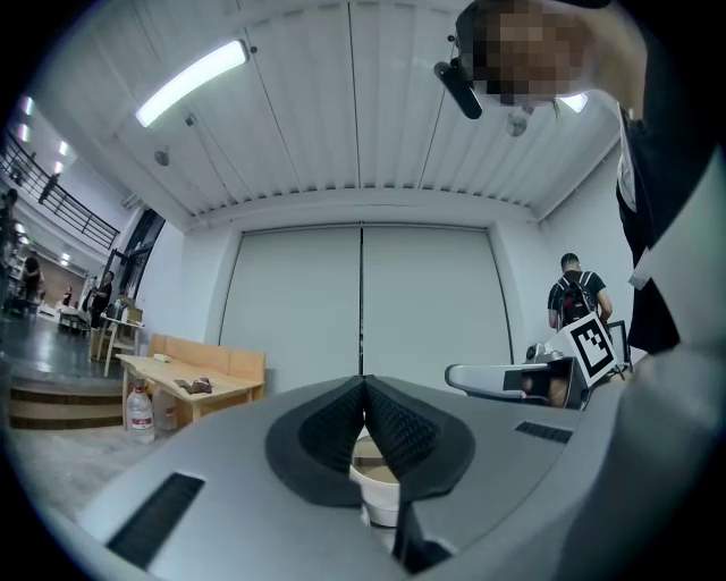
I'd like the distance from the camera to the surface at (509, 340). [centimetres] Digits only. 155.0
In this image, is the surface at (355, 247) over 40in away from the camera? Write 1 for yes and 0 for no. 1
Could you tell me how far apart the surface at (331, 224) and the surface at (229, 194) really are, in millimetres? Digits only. 1517
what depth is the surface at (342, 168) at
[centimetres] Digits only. 164.8
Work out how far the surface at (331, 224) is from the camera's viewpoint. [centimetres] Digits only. 211.9
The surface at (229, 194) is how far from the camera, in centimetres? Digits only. 181.6
